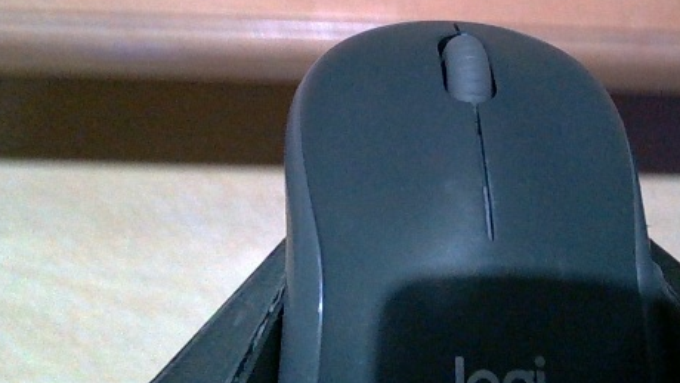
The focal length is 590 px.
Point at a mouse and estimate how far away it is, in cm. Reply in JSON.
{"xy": [472, 299], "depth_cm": 7.1}
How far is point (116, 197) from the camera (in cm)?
20.4
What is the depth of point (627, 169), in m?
0.089
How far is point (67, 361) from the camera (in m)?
0.176
